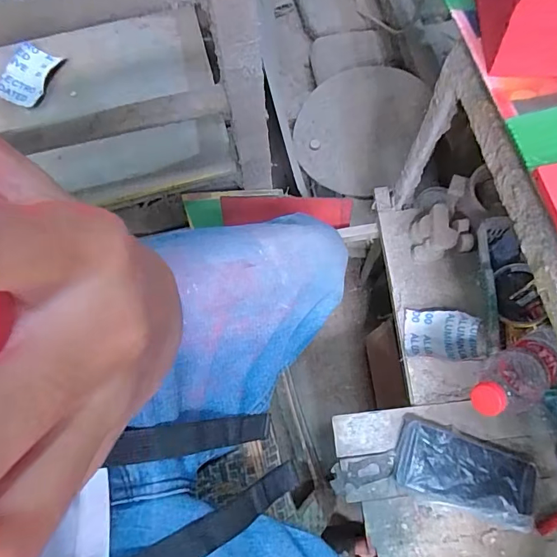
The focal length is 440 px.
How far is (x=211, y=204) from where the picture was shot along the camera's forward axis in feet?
2.293

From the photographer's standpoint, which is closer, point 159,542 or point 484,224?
point 159,542

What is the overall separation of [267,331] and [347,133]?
706mm

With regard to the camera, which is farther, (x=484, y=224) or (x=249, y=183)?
(x=249, y=183)

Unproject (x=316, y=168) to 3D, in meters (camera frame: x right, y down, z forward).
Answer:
(0.085, -0.248, 0.995)

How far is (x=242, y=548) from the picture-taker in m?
0.359

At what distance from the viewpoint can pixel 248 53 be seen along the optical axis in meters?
0.441

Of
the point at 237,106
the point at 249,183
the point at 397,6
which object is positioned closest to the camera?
the point at 237,106

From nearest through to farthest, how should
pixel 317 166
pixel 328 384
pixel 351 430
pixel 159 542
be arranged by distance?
1. pixel 159 542
2. pixel 351 430
3. pixel 328 384
4. pixel 317 166

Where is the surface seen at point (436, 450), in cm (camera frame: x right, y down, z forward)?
(19.7, 21.5, 55.5)

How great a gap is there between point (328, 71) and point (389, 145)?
26.3 cm

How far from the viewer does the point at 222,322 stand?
15.51 inches

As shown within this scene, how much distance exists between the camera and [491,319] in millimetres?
552

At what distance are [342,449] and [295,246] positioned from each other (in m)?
0.296

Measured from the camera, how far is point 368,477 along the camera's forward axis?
1.845 ft

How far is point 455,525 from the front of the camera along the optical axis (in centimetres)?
54.3

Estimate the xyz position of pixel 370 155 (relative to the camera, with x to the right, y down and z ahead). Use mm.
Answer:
(202, -269, 960)

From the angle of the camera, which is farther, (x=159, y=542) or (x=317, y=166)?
(x=317, y=166)

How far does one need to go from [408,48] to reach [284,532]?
40.89 inches

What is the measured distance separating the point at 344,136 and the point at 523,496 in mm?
758

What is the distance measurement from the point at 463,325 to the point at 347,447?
9.13 inches

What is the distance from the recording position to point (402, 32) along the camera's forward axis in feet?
3.340

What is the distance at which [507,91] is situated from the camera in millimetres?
370
